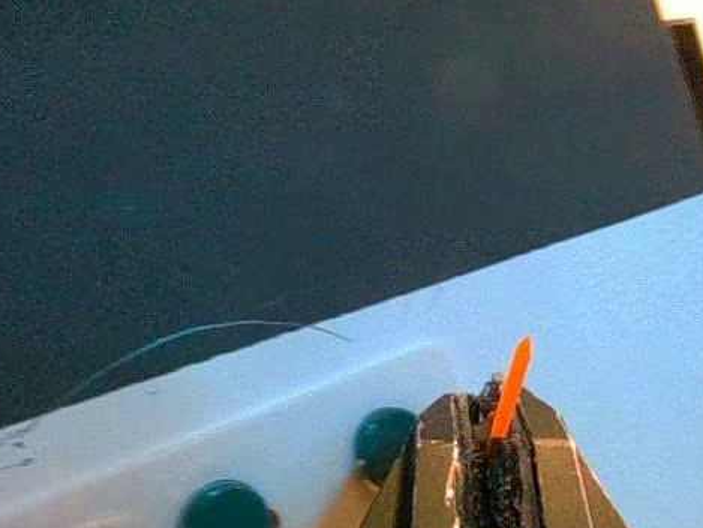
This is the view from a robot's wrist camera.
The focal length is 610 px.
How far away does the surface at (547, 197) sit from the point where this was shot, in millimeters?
182 mm
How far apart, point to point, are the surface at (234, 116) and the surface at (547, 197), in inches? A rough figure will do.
4 in
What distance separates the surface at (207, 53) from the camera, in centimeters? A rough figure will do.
15 cm
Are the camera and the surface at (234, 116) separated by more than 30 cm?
no
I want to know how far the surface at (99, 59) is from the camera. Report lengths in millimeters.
138 mm
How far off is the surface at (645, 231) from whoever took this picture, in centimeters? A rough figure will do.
20 cm
